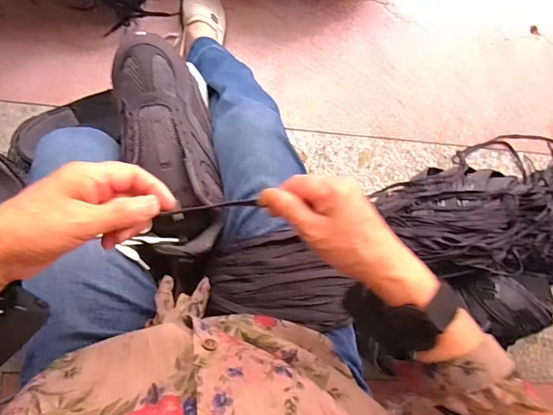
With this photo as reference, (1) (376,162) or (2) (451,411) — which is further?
(1) (376,162)

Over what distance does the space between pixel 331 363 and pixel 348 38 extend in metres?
0.733

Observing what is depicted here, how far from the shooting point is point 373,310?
1.077 feet

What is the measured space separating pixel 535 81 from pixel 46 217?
42.06 inches

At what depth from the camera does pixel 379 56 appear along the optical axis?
0.888m

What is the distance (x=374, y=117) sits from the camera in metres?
0.886

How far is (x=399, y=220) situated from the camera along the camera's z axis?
0.727m

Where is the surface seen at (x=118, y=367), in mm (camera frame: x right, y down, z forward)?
(-123, 125, 317)

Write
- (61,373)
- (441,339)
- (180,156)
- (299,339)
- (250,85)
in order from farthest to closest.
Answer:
(250,85), (180,156), (299,339), (61,373), (441,339)

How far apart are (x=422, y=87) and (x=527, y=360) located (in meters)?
0.688

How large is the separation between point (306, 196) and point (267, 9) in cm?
71.7

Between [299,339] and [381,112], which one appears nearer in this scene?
[299,339]

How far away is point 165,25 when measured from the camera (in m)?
0.826

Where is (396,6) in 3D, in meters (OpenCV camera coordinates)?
(0.266, -0.446, 0.889)

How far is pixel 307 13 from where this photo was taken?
34.70 inches

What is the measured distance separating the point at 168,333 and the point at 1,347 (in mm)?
115

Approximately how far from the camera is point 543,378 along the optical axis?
93.4 centimetres

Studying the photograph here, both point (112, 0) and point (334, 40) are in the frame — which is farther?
point (334, 40)

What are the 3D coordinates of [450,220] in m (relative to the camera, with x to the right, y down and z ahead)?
(0.312, 0.024, 0.716)

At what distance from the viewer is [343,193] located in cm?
29.7

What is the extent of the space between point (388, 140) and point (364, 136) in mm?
54

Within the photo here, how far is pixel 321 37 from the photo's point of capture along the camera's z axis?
0.876 metres

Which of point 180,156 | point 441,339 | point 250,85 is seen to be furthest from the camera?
point 250,85
